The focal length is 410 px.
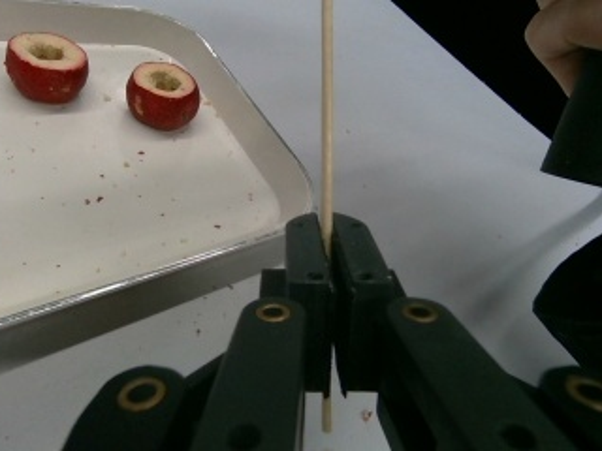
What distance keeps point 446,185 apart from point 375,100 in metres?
0.083

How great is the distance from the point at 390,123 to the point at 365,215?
0.102 m

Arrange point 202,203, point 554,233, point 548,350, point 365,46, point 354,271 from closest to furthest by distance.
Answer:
1. point 354,271
2. point 202,203
3. point 548,350
4. point 554,233
5. point 365,46

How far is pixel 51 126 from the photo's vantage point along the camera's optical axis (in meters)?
0.157

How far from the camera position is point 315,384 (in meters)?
0.079

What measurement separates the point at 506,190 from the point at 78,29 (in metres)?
0.283

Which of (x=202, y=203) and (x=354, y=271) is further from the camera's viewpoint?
(x=202, y=203)

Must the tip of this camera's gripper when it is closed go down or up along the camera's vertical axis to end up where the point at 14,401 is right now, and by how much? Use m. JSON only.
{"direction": "down", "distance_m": 0.039}

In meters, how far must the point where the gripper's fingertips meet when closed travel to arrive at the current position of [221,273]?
0.053

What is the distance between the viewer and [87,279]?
127 millimetres

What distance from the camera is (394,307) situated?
0.071m

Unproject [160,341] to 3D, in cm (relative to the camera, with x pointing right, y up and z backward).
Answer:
(-4.5, -3.7, -12.8)

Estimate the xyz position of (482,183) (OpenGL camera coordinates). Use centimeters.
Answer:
(12.4, 2.9, -28.6)

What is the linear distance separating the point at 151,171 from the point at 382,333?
12.6cm

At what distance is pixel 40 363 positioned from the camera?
0.110 m

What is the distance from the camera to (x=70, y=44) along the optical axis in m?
0.165

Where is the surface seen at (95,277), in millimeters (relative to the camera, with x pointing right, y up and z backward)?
(-67, -17, -128)

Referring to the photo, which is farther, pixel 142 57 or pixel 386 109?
pixel 386 109

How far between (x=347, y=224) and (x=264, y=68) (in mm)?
197

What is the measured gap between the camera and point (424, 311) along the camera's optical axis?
0.231ft

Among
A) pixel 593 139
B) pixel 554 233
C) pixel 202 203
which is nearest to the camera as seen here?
pixel 593 139

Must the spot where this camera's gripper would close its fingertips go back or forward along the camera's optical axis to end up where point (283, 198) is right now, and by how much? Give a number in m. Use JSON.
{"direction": "forward", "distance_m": 0.071}

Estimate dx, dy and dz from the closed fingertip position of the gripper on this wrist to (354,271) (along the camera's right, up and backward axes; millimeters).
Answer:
(6, -1, 36)

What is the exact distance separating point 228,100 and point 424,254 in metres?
0.126

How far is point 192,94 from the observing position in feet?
0.576

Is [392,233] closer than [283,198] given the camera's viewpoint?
No

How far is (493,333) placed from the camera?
7.74 inches
